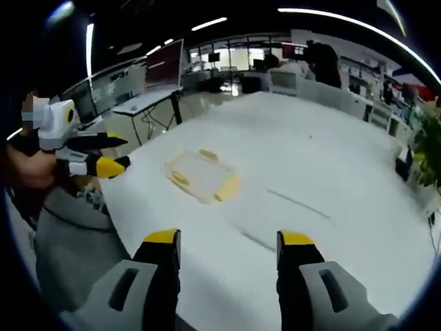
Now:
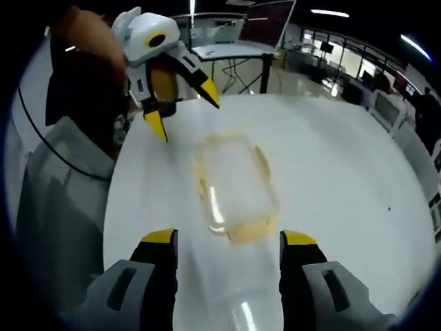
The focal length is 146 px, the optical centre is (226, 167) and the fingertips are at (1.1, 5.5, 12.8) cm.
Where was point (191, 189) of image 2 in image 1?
[177, 193]
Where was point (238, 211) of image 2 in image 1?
[212, 184]
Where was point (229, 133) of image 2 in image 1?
[176, 156]
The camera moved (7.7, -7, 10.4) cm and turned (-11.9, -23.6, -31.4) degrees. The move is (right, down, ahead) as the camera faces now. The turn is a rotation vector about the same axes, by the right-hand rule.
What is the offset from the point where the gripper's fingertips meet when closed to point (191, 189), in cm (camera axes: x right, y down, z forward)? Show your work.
Same point in image 1: (177, 193)
Lens distortion: small
Corrected for the turn = (177, 193) rotated by (11.9, 23.6, 31.4) degrees = (238, 151)
Disparity in x = 238 - 191 = 47 px
Pixels from centre = 238 - 226 = 12 px
Depth = (focal length * move right - pixels from centre * move ahead) / disparity = (146 * 7.7 - 12 * 10.4) / 47 = (1124.2 - 124.8) / 47 = 999.4 / 47 = 21.3 cm
Right of the camera = (x - centre x) * depth / focal length = (191 - 226) * 21.3 / 146 = -5.1 cm
Down from the camera = (y - centre y) * depth / focal length = (189 - 167) * 21.3 / 146 = 3.2 cm
Offset = (right, down, depth) - fingertips = (-5.1, 3.2, 21.3) - (1.1, 5.5, 12.8) = (-6.2, -2.3, 8.5) cm
Between the fingers? no
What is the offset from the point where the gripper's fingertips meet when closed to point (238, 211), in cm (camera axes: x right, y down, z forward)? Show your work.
Same point in image 1: (212, 184)
Lens distortion: small
Corrected for the turn = (212, 184) rotated by (11.9, 23.6, 31.4) degrees = (272, 161)
Disparity in y = 161 - 211 = -50 px
Pixels from centre = 161 - 167 = -6 px
Depth = (focal length * move down - pixels from centre * move ahead) / disparity = (146 * (-7) - (-6) * 10.4) / (-50) = (-1022 - (-62.4)) / (-50) = -959.6 / (-50) = 19.2 cm
Right of the camera ~ 1.7 cm
Down from the camera ~ 5.9 cm
Offset = (right, down, depth) - fingertips = (1.7, 5.9, 19.2) - (1.1, 5.5, 12.8) = (0.6, 0.4, 6.4) cm
Between the fingers? no
